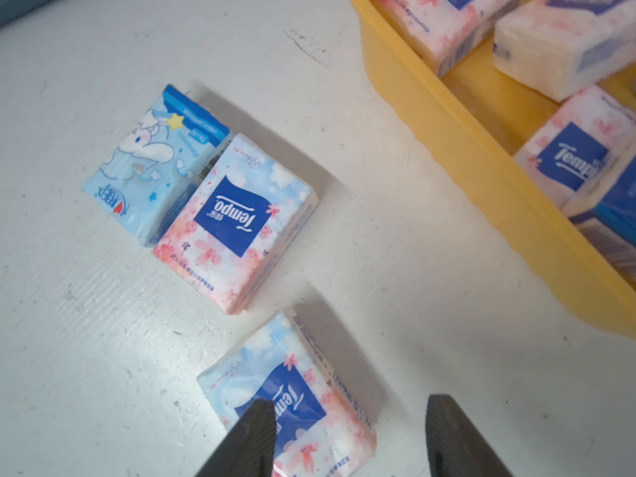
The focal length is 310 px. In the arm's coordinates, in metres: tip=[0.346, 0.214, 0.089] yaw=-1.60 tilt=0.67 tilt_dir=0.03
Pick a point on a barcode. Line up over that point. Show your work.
Barcode: pixel (627, 259)
Where the gripper would land: (337, 357)
Error right in the image ≈ 0.119 m
Error up in the image ≈ 0.046 m
Image right, in the arm's axes = (cos(yaw), sin(yaw)) = (cos(-1.60), sin(-1.60)) = (-0.029, -1.000)
Image up, in the arm's axes = (-sin(yaw), cos(yaw)) = (1.000, -0.029)
Move = error right × image right + error up × image up = 0.119 × (-0.029, -1.000) + 0.046 × (1.000, -0.029) = (0.043, -0.120) m
Goal = tip + move = (0.346, 0.214) + (0.043, -0.120) = (0.389, 0.094) m
Distance to move = √(0.043² + (-0.120)²) = 0.127 m
Lined up to begin with (within 0.02 m)? 0.127 ≥ 0.02, so no
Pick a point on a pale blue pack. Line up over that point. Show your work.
Pale blue pack: pixel (141, 186)
Where the gripper would land: (337, 357)
Error right in the image ≈ -0.107 m
Error up in the image ≈ 0.085 m
Image right, in the arm's axes = (cos(yaw), sin(yaw)) = (cos(-1.60), sin(-1.60)) = (-0.029, -1.000)
Image up, in the arm's axes = (-sin(yaw), cos(yaw)) = (1.000, -0.029)
Move = error right × image right + error up × image up = -0.107 × (-0.029, -1.000) + 0.085 × (1.000, -0.029) = (0.088, 0.105) m
Goal = tip + move = (0.346, 0.214) + (0.088, 0.105) = (0.434, 0.319) m
Distance to move = √(0.088² + 0.105²) = 0.137 m
Lined up to begin with (within 0.02 m)? 0.137 ≥ 0.02, so no
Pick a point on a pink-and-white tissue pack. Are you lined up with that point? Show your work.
Pink-and-white tissue pack: pixel (585, 30)
Where the gripper would land: (337, 357)
Error right in the image ≈ 0.111 m
Error up in the image ≈ 0.142 m
Image right, in the arm's axes = (cos(yaw), sin(yaw)) = (cos(-1.60), sin(-1.60)) = (-0.029, -1.000)
Image up, in the arm's axes = (-sin(yaw), cos(yaw)) = (1.000, -0.029)
Move = error right × image right + error up × image up = 0.111 × (-0.029, -1.000) + 0.142 × (1.000, -0.029) = (0.139, -0.115) m
Goal = tip + move = (0.346, 0.214) + (0.139, -0.115) = (0.485, 0.099) m
Distance to move = √(0.139² + (-0.115)²) = 0.180 m
Lined up (within 0.02 m)? 0.180 ≥ 0.02, so no
